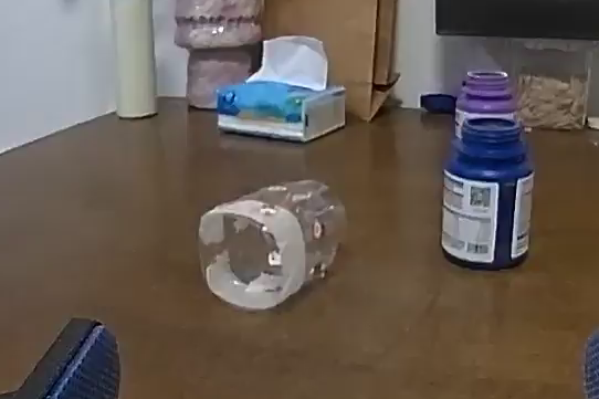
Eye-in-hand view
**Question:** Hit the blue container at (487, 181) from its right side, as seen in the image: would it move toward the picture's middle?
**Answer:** yes

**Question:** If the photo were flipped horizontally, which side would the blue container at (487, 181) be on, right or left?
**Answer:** left

